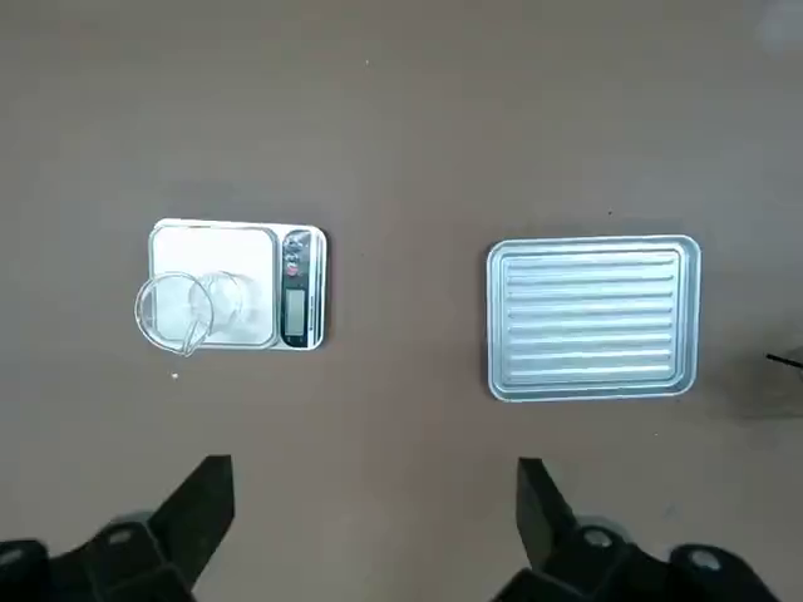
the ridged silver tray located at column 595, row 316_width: 10.1 inches
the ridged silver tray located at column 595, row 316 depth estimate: 23.5 inches
